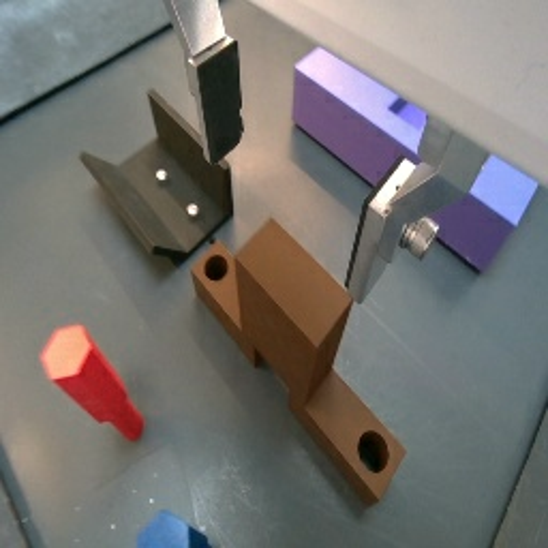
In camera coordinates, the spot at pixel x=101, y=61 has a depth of 0.431 m.
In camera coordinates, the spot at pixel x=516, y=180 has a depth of 0.277 m.
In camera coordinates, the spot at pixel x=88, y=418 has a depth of 0.244 m.
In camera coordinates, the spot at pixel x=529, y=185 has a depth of 0.274 m.
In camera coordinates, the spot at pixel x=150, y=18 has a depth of 0.458 m.
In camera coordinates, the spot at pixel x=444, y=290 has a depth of 0.294 m.
